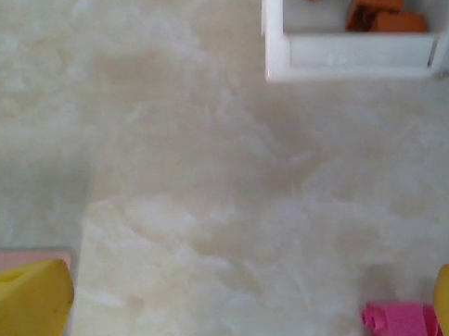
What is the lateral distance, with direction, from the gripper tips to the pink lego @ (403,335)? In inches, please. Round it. Seen from the wrist camera, the pink lego @ (403,335) is offset from the fingertips by 3 inches right.
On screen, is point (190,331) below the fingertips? Yes.
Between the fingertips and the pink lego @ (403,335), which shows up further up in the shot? In the shot, the fingertips appear further up.
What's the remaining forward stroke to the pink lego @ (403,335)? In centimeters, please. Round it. Along the gripper's pointing direction, the pink lego @ (403,335) lies ahead of the fingertips by 5 centimeters.
